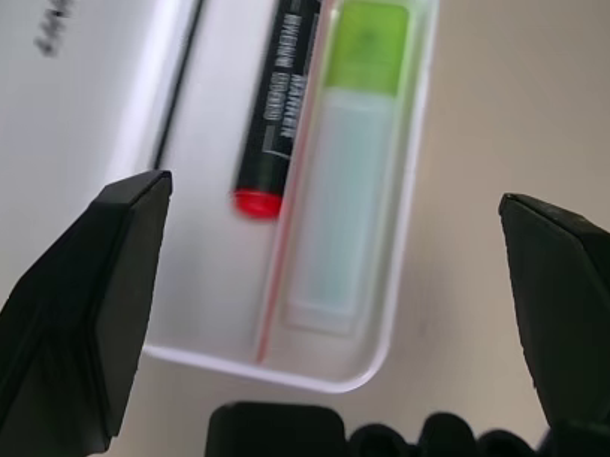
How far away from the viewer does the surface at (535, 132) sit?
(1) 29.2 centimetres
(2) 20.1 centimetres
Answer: 2
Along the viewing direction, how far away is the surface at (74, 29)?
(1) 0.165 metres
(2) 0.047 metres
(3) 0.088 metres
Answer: 1
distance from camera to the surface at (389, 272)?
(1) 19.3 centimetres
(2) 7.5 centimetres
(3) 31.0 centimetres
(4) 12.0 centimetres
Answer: 1
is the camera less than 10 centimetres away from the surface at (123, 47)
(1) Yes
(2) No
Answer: 2
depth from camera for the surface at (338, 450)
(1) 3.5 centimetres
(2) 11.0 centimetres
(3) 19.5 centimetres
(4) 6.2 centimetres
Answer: 4
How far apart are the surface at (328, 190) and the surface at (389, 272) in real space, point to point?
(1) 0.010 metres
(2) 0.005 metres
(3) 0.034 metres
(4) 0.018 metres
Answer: 3
